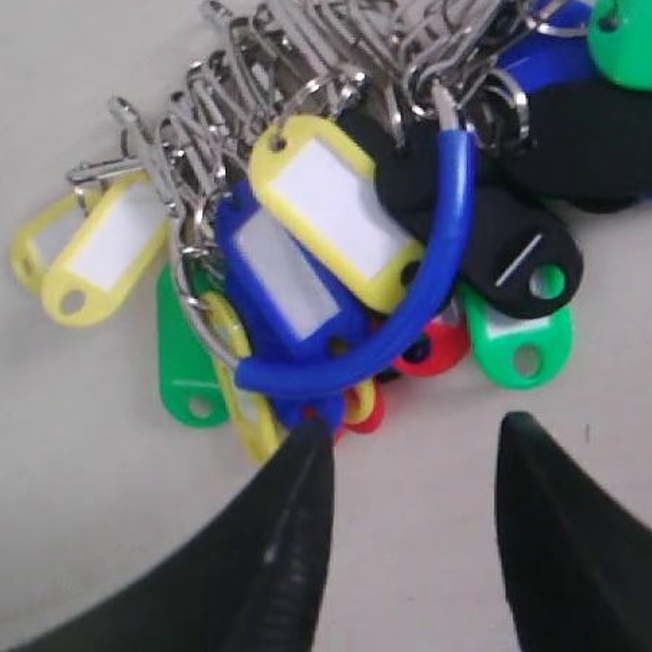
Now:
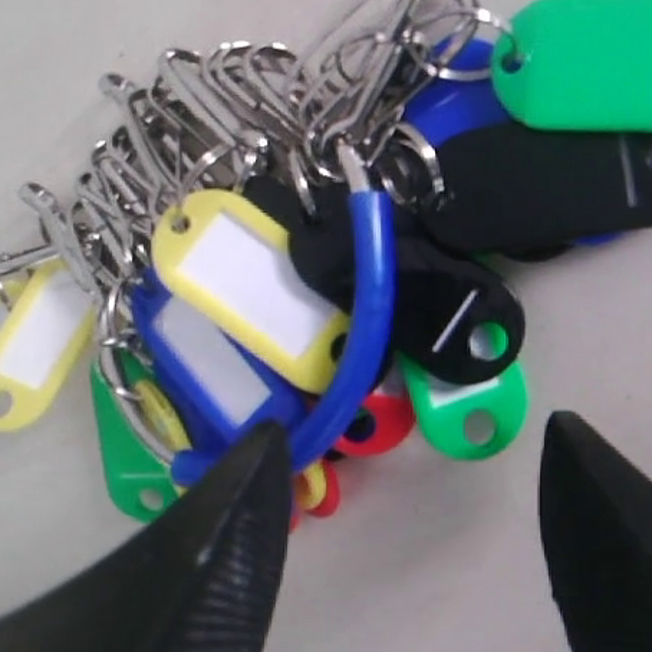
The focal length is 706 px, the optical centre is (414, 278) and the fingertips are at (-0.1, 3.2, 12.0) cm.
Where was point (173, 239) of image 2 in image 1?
[268, 156]
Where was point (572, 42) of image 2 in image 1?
out of view
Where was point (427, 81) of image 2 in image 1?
[524, 33]
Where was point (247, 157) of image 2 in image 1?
[344, 89]
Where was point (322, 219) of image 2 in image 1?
[410, 153]
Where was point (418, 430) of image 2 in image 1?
[472, 356]
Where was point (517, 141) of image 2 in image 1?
[603, 97]
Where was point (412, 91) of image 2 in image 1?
[509, 41]
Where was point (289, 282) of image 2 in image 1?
[370, 209]
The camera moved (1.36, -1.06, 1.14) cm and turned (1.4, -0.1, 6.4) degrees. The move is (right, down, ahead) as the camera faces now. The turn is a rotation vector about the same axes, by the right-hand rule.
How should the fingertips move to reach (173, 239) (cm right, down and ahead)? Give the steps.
Same point in image 1: (268, 156)
Lens distortion: small
Without the rotation = (268, 156) rotated by (-1.4, 0.1, -6.4) degrees = (258, 191)
Shift in x = 258 - 173 = 85 px
Pixels from centre = 258 - 414 = -156 px
Depth = (focal length * move right - pixels from centre * move ahead) / shift = (706 * 1.36 - (-156) * 1.14) / 85 = (960.16 - (-177.84)) / 85 = 1138 / 85 = 13.4 cm
Right of the camera = (x - centre x) * depth / focal length = (173 - 414) * 13.4 / 706 = -4.6 cm
Down from the camera = (y - centre y) * depth / focal length = (239 - 278) * 13.4 / 706 = -0.7 cm
From the fingertips = (right, down, depth) - fingertips = (-4.6, -0.7, 13.4) - (-0.1, 3.2, 12.0) = (-4.5, -3.9, 1.4) cm
Between the fingers? no
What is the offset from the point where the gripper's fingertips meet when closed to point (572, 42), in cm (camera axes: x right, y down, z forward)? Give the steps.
Same point in image 1: out of view, so can't triangulate
Depth by eye ≈ 11.7 cm
Right of the camera = (x - centre x) * depth / focal length = (572 - 414) * 11.7 / 706 = 2.6 cm
Down from the camera = (y - centre y) * depth / focal length = (42 - 278) * 11.7 / 706 = -3.9 cm
From the fingertips = (right, down, depth) - fingertips = (2.6, -3.9, 11.7) - (-0.1, 3.2, 12.0) = (2.7, -7.1, -0.3) cm
Between the fingers? no
